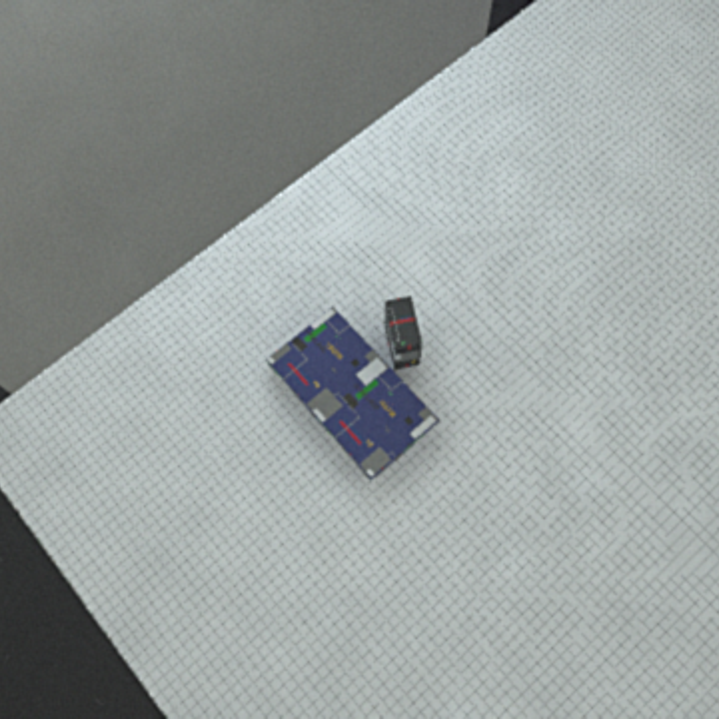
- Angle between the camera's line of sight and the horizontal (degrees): 70
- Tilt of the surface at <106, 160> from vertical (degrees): 0
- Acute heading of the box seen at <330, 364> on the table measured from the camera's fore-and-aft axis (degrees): 38
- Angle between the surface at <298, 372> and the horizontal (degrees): 1
